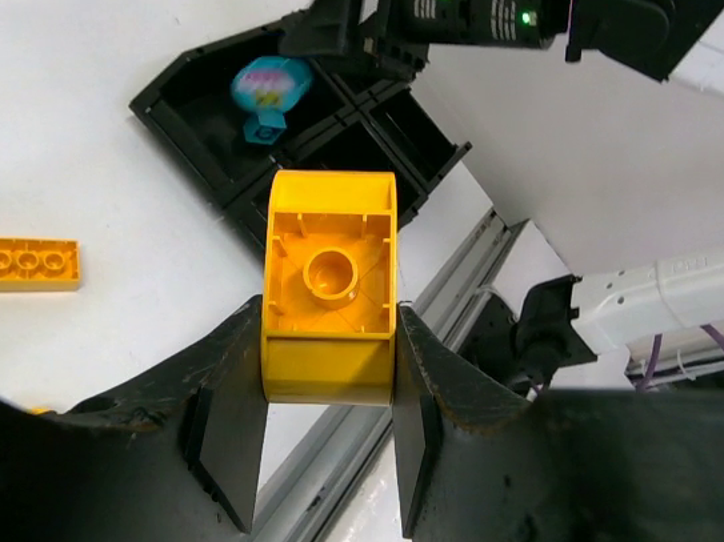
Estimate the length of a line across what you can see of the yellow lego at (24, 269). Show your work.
Physical size ≈ 3.6 cm
Edge pixels: (24, 239), (24, 290)
Apparent size = 290 - 239 = 51 px
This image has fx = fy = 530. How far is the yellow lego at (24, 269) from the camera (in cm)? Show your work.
Depth = focal length * physical size / apparent size = 530 * 3.6 / 51 = 37.4 cm
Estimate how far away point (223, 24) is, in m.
0.591
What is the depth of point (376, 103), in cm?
56.8
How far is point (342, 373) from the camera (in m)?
0.091
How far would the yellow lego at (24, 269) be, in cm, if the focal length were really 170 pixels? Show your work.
Depth = focal length * physical size / apparent size = 170 * 3.6 / 51 = 12.0 cm
